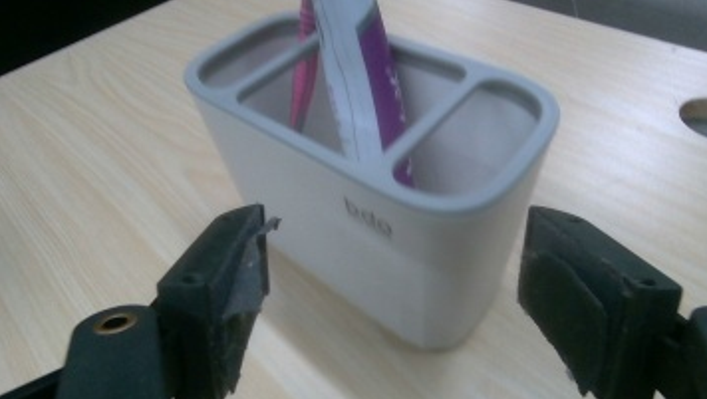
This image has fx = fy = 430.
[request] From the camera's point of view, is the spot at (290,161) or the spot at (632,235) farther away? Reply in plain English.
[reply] Comparing the spot at (632,235) with the spot at (290,161), the object at greater depth is the spot at (632,235).
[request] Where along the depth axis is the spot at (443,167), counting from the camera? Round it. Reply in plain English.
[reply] In camera coordinates, the spot at (443,167) has a depth of 20 centimeters.
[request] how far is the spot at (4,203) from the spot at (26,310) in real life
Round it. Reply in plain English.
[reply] The distance separating the spot at (26,310) and the spot at (4,203) is roughly 11 centimeters.
